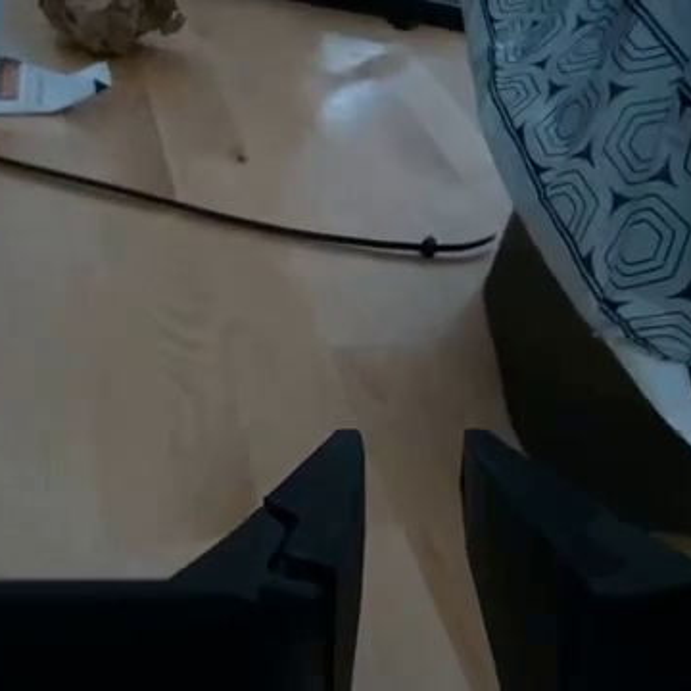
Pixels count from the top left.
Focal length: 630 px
Give me the fingertip distance to the white tube near (6, 83). [centimeters] Round it.
Answer:
29
